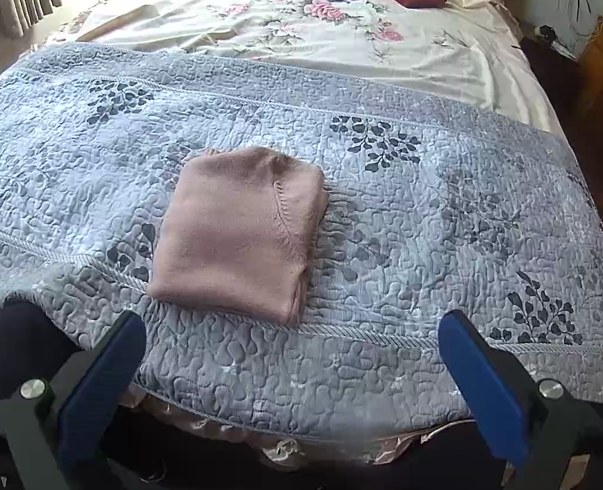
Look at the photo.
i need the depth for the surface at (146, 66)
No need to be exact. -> It's 79 cm away.
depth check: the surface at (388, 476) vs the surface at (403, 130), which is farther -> The surface at (403, 130), by depth.
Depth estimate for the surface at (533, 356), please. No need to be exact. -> Looks like 46 cm.
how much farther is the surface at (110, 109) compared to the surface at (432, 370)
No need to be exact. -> It's 23 cm deeper.
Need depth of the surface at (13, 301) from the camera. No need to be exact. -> About 41 cm.
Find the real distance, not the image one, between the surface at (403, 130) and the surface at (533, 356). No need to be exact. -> The distance is about 53 cm.
